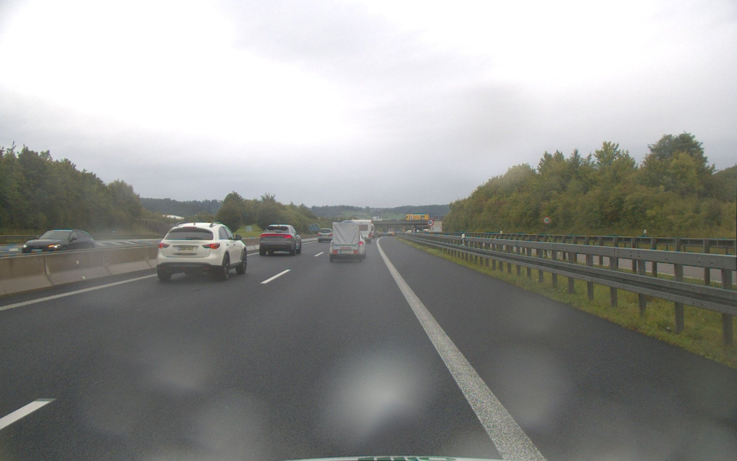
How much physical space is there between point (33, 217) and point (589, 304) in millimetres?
81606

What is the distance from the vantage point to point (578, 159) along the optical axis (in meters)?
79.8

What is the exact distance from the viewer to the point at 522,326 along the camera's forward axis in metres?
9.89

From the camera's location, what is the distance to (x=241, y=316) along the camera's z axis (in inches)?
429

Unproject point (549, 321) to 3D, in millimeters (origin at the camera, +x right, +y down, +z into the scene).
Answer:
(2917, 1501, 10313)

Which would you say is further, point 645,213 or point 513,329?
point 645,213

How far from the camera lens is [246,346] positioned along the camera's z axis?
8105 millimetres

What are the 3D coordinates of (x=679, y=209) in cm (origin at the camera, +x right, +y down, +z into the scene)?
(2166, -114, 4405)

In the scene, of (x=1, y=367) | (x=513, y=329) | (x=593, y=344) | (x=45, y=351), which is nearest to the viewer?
(x=1, y=367)

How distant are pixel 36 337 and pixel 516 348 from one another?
6.53 meters

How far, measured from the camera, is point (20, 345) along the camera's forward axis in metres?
8.02

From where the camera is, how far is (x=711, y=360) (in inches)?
288

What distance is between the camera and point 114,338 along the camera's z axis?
856 centimetres

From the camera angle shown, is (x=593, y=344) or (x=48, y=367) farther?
(x=593, y=344)

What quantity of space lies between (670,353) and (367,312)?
520 cm

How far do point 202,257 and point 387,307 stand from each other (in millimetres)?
6881

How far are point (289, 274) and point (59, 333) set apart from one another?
1197 cm

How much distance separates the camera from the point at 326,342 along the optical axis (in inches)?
332

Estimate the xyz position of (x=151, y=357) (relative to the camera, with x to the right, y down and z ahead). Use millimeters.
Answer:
(-2616, 1456, 7276)

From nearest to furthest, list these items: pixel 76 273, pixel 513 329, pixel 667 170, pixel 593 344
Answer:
pixel 593 344 → pixel 513 329 → pixel 76 273 → pixel 667 170

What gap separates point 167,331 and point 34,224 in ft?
263

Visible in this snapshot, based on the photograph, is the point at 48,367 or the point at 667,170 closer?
the point at 48,367

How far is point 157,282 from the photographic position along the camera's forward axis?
16.8 meters
